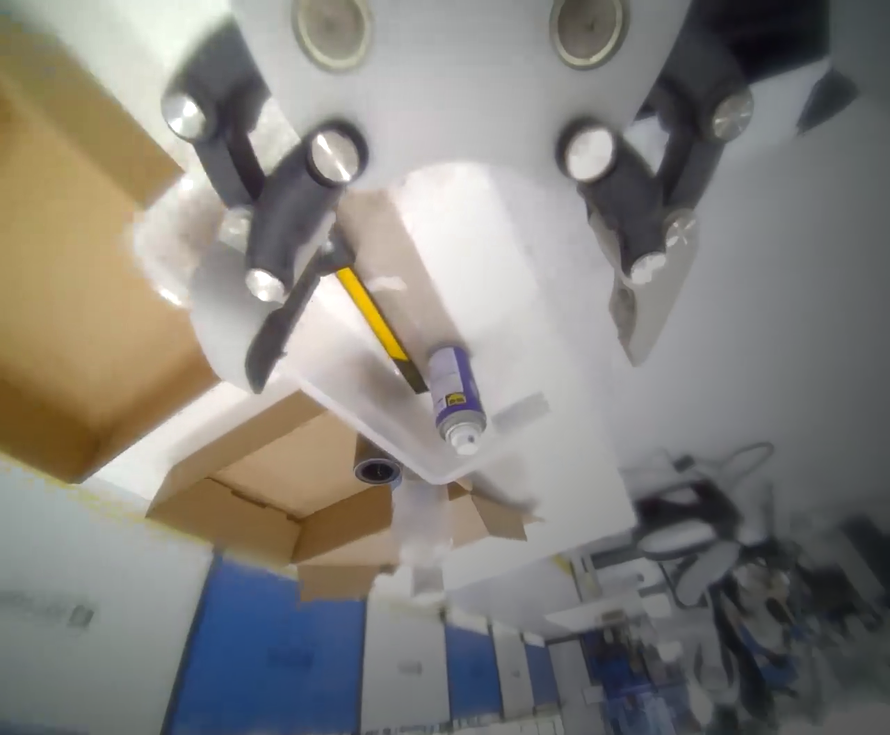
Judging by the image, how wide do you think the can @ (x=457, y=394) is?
1.6 inches
